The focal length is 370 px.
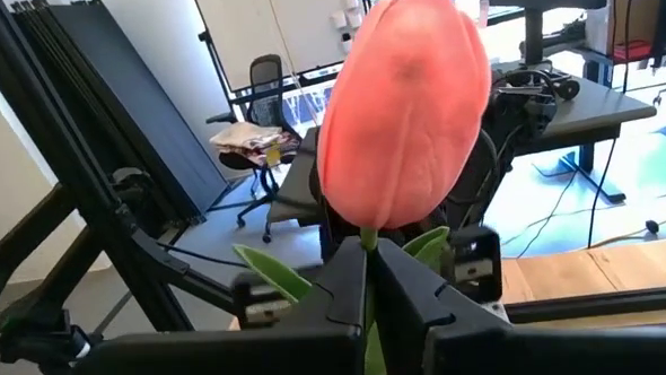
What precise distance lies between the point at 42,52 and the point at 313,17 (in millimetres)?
1853

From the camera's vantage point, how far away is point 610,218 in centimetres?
183.3

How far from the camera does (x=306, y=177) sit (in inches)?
37.84

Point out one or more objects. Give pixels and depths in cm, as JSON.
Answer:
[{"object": "bud", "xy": [402, 112], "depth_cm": 8.8}]

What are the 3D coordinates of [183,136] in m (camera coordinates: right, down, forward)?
(-1.283, -0.441, 3.158)

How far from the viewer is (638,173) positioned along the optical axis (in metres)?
2.104

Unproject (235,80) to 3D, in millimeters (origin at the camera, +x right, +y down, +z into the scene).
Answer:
(-772, -846, 2913)

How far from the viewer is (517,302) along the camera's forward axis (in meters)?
0.504

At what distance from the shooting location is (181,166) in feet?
9.914

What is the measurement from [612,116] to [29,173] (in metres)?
3.117

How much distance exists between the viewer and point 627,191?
198.6cm

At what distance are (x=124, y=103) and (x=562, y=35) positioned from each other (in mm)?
2914

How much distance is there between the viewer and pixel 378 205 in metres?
0.095

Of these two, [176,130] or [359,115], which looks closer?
[359,115]

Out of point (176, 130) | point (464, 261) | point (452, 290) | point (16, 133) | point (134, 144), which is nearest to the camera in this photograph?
point (452, 290)

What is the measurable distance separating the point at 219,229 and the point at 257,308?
273.2 centimetres

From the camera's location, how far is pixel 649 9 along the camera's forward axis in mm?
1572
